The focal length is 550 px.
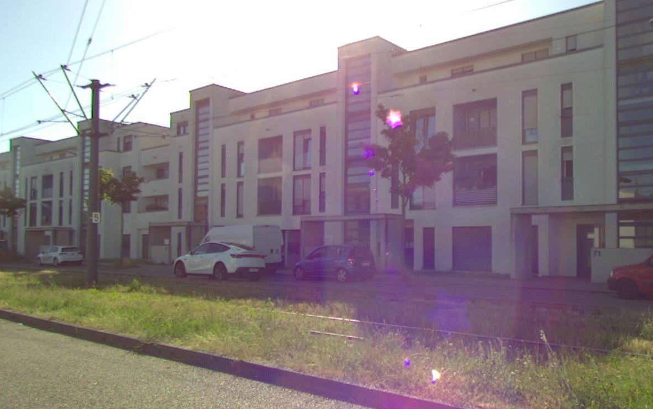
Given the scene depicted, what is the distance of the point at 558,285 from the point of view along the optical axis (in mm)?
18301

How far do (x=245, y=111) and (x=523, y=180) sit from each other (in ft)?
80.2

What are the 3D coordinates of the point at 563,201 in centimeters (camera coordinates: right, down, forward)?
(1063, -15, 2402)

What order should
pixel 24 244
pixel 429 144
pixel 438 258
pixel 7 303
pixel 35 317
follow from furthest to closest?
pixel 24 244
pixel 438 258
pixel 429 144
pixel 7 303
pixel 35 317

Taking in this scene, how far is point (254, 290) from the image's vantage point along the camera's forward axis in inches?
649

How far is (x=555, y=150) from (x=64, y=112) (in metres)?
20.0

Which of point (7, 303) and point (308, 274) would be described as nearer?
point (7, 303)

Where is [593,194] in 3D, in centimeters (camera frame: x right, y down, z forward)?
(1160, -41, 2312)

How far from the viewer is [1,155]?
72.3 metres

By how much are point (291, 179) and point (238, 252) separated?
14592 millimetres

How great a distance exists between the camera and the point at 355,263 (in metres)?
22.6

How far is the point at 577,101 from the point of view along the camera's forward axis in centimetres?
2382

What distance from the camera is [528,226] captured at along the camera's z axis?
23033 mm

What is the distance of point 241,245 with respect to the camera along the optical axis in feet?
73.3

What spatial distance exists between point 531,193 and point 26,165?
189ft

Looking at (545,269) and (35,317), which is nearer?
(35,317)

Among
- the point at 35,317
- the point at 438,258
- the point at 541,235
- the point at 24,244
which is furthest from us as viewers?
the point at 24,244

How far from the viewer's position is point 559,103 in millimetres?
24435

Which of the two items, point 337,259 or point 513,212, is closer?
point 337,259

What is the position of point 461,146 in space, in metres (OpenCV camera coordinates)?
(6.93, -2.88, 27.80)

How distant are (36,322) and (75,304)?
1.07m

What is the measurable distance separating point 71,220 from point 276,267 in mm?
41359

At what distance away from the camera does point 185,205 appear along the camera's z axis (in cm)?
4459
